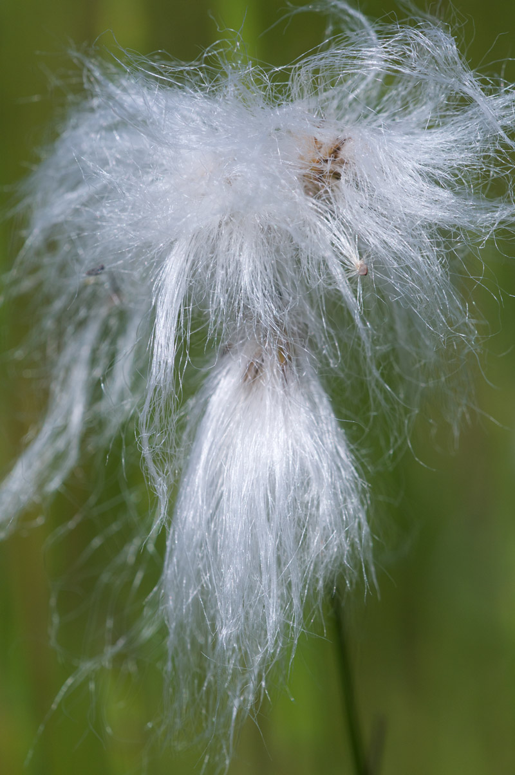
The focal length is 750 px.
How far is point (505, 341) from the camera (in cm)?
9.5
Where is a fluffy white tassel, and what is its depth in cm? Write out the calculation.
Position in the image: (257, 528)
Opposite edges: (213, 736), (291, 345)
Span in the image = √((291 - 213)² + (736 - 345)²) = 399 px
True span ≈ 4.0 cm
Distance from the camera = focal length · true span / span in the image = 750 · 4.0 / 399 = 7.5 cm
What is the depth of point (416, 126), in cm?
7.4
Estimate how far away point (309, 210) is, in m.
0.068
